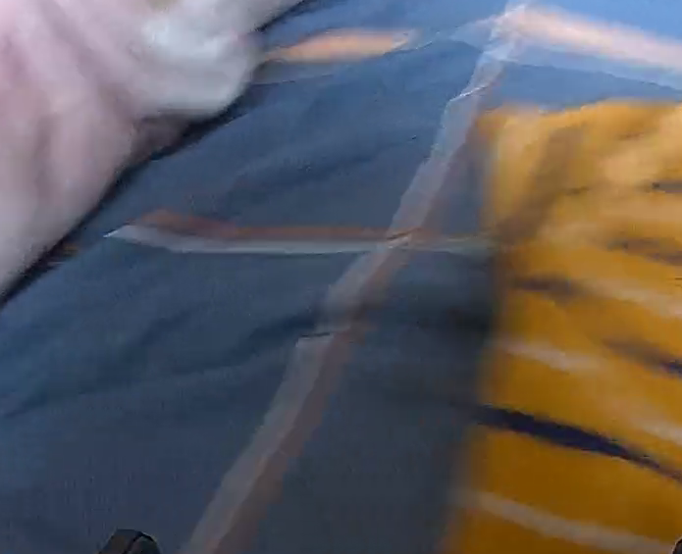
depth of pixel (543, 9)	38 centimeters.
farther target (pixel (57, 460), pixel (181, 550))	Pixel (57, 460).
viewer distance to pixel (96, 41)	26 centimeters.
